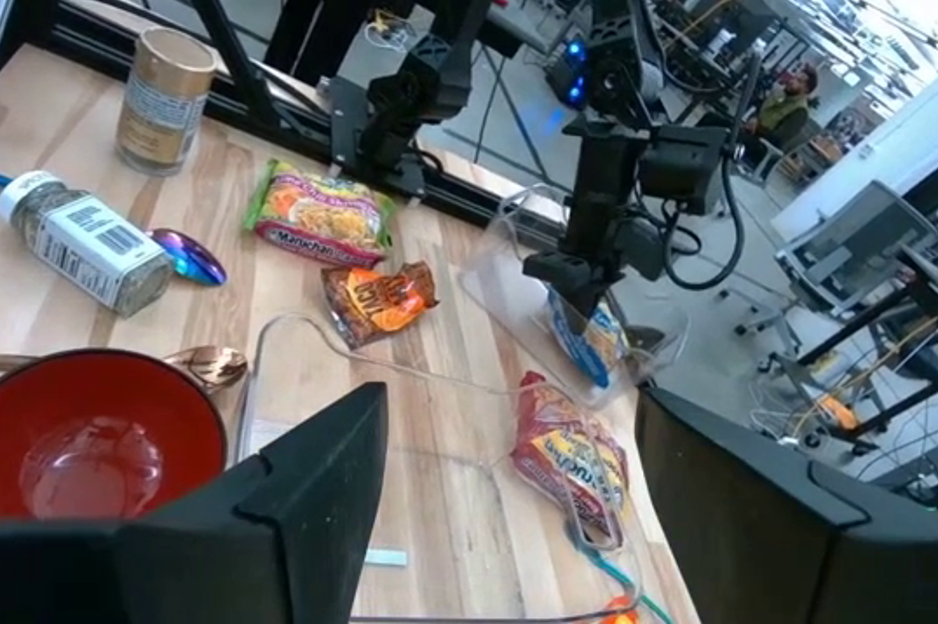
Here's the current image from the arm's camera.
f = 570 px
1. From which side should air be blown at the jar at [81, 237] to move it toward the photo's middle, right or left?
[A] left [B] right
A
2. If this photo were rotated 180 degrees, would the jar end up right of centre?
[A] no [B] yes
B
